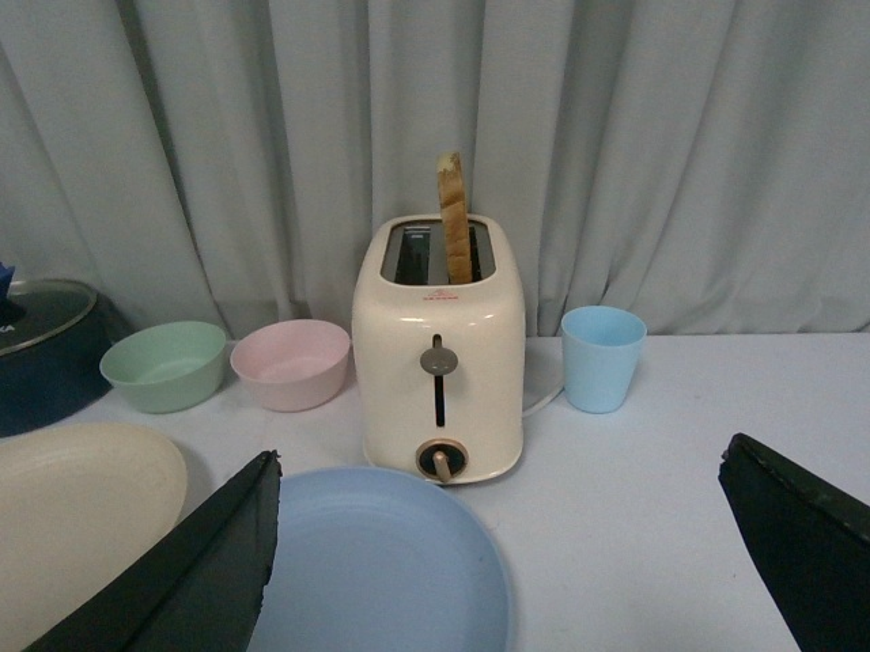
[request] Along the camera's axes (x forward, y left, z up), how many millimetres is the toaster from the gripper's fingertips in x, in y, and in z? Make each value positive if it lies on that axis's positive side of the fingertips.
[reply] (256, 5, 13)
